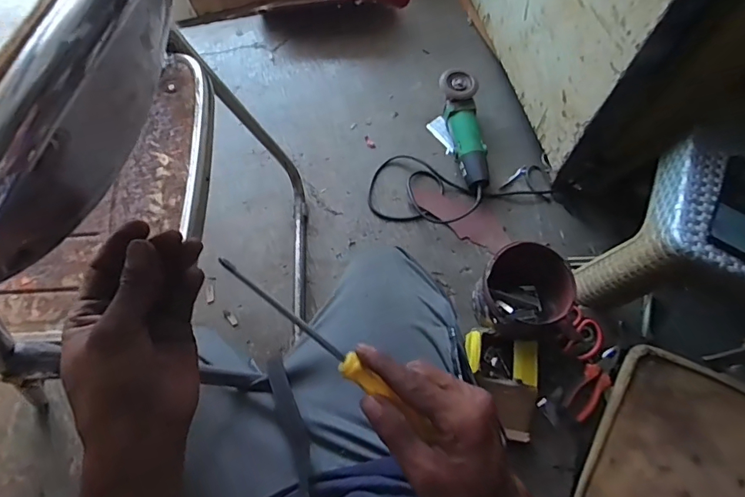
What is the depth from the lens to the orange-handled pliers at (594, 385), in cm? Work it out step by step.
Edge pixels: (614, 346), (573, 422)
Physical size parallel to the image plane: about 16.2 cm
Apparent size = sqrt((614 - 573)^2 + (422 - 346)^2) = 86 px
Focal length: about 470 px
Distance = focal length * physical size / apparent size = 470 * 16.2 / 86 = 88.5 cm
